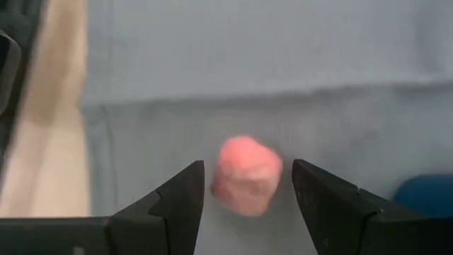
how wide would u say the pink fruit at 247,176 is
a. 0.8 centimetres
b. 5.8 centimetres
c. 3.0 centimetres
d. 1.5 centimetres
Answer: c. 3.0 centimetres
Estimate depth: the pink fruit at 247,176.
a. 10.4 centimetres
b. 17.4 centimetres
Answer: a. 10.4 centimetres
